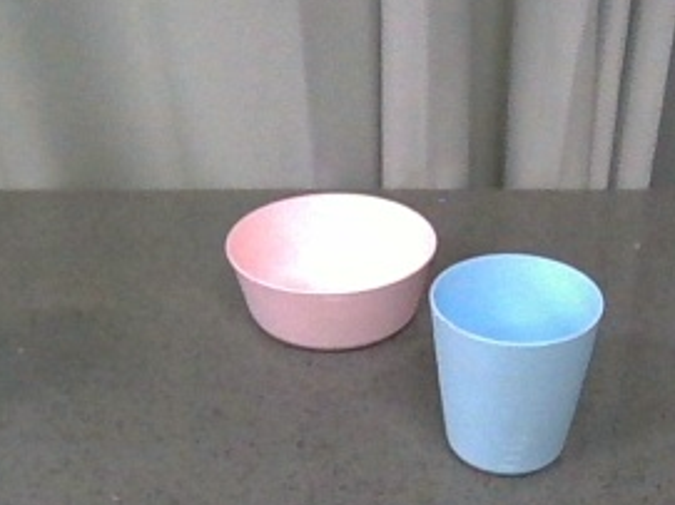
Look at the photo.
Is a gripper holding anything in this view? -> No, no gripper is visible holding anything
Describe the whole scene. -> A pink bowl and a light blue cup stand on a dark grey speckled surface. The cup is in front of the bowl and to its right. Pale grey curtains hang in the background.
What is the distance between the camera and pixel <359, 185>? A rough figure will do. -> 759 mm
Looking at this photo, what's the depth of pixel <539, 312>? A rough figure will do. -> 474 mm
Now determine: the pink bowl seen at <332, 267> or pixel <541, 369>, which is farther from the camera? -> the pink bowl seen at <332, 267>
how far away is the pink bowl seen at <332, 267> from pixel <491, 287>
A rough figure will do. -> 169 mm
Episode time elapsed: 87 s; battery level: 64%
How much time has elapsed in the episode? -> 87 s
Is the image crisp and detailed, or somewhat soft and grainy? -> Somewhat soft and grainy
